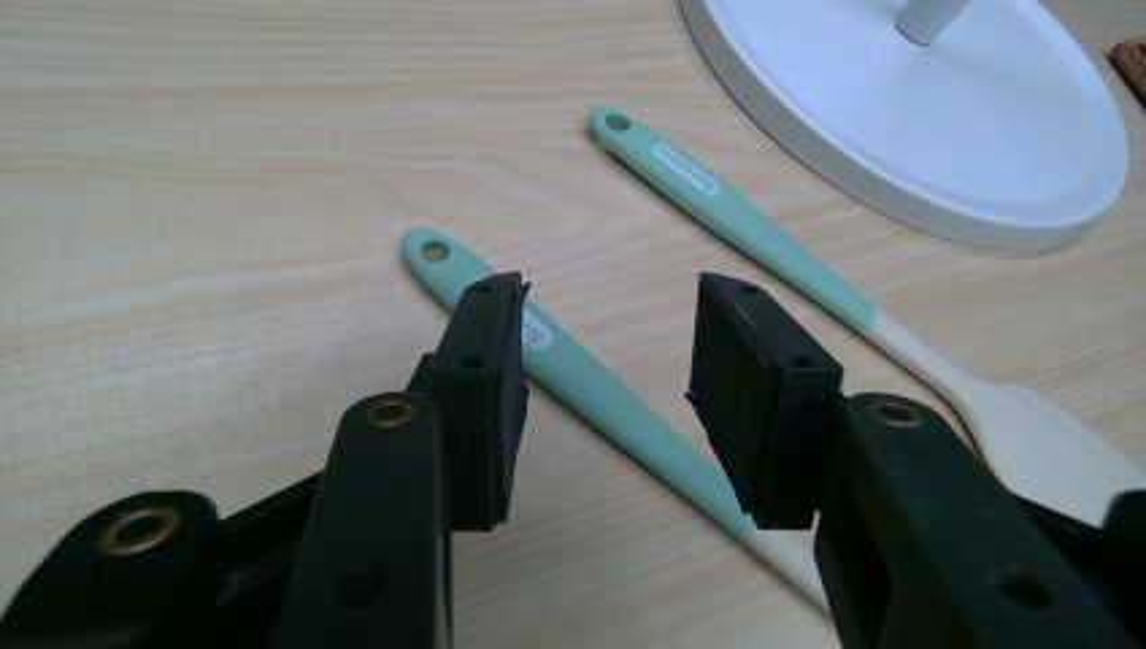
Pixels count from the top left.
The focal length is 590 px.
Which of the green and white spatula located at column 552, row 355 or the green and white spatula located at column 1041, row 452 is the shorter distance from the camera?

The green and white spatula located at column 552, row 355.

